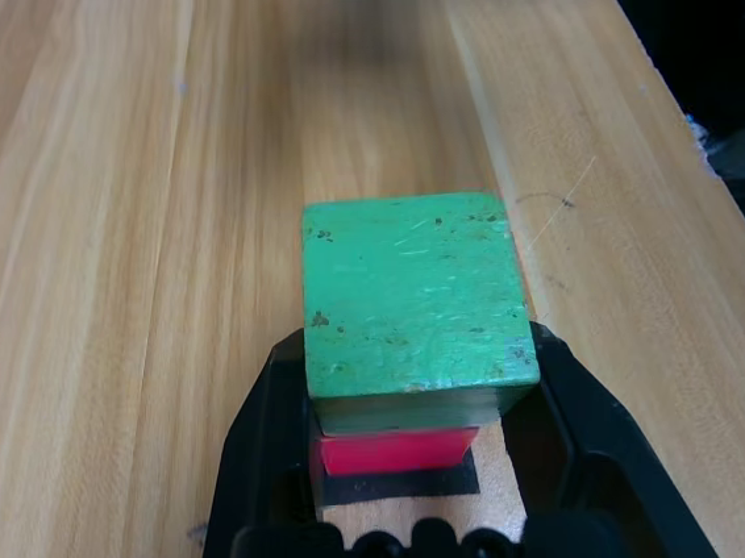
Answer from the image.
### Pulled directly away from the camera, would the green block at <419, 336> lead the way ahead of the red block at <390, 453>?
no

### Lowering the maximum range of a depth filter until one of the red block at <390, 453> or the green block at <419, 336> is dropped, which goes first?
the red block

